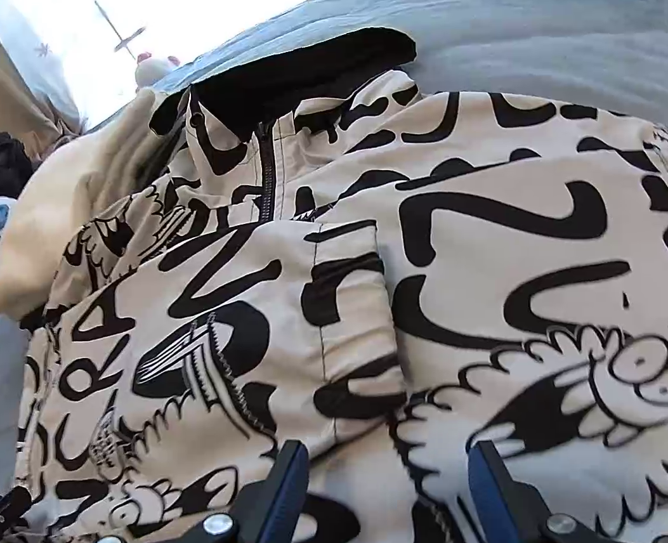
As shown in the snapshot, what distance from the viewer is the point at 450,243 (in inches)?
7.35

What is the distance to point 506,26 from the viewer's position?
34.8 cm

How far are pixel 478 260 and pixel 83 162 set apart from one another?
0.46m

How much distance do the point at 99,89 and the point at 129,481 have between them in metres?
1.48

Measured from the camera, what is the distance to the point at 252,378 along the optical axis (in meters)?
0.17

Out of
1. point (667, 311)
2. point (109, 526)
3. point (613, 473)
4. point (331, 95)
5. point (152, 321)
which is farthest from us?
point (331, 95)

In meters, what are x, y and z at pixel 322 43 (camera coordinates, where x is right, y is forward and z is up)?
(-0.019, 0.355, 0.239)

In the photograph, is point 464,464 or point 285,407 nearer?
point 464,464

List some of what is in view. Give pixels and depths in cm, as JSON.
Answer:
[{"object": "jacket", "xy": [546, 291], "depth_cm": 15.2}]

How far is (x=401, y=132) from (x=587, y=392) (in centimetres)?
21.0

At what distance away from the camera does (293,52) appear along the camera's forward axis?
0.35 m

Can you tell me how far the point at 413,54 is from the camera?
34.8cm

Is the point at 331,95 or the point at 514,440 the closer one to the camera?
the point at 514,440

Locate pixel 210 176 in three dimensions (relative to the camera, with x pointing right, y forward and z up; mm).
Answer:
(-109, 326, 86)

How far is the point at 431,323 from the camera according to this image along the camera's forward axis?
16.3cm

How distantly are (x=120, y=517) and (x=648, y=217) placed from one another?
13.02 inches

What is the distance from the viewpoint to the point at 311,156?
0.930 feet

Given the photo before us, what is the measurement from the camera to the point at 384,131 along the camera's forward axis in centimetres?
27.0
